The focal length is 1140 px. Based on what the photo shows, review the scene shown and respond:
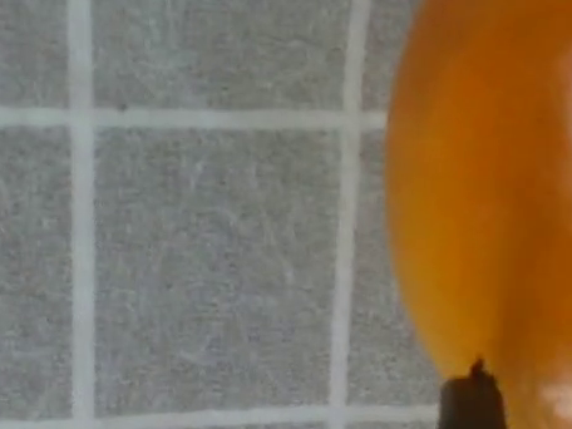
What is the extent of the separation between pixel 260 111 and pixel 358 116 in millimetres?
15

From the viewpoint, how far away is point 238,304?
18.2cm

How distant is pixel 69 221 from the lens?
0.572 feet

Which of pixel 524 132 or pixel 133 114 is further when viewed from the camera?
pixel 133 114

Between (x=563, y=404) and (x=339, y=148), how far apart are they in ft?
0.194

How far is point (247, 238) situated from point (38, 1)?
0.155 ft

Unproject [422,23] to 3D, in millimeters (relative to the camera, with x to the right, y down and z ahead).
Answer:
(18, -25, 148)

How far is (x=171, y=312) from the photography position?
0.591ft

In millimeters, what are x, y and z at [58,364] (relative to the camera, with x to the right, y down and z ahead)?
(-35, 23, 179)

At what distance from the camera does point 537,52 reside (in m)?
0.132

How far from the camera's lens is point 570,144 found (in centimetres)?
13.0

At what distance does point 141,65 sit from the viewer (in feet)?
0.558

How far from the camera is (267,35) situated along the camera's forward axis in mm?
172

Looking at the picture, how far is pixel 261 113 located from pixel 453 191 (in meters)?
0.045

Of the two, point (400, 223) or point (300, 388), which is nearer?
point (400, 223)

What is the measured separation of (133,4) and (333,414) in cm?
7.4

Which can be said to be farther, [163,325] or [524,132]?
[163,325]

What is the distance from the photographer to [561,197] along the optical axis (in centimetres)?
13.1

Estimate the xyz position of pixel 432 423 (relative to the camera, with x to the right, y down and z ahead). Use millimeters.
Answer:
(25, 35, 192)

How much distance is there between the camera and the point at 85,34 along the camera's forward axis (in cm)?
16.8

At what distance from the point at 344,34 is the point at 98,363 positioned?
0.209 ft
